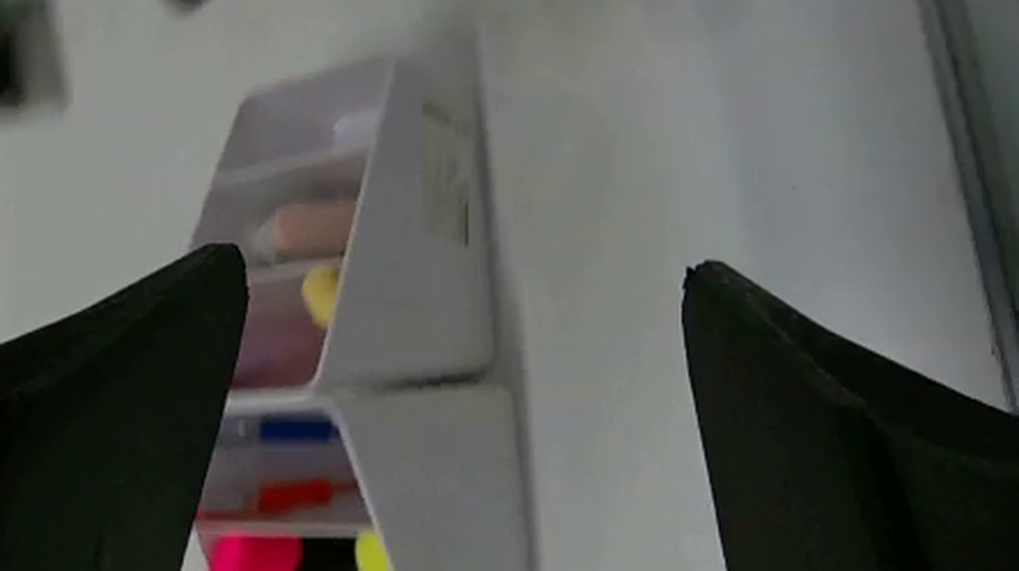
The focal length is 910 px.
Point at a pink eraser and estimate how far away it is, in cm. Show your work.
Location: (249, 562)
Edge pixels: (209, 562), (299, 562)
Size in pixels = 299 - 209 = 90 px
Actual size: about 3.6 cm
Depth = focal length * actual size / size in pixels = 910 * 3.6 / 90 = 36.4 cm
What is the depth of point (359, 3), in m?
0.506
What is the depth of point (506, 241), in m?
0.438
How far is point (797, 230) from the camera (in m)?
0.369
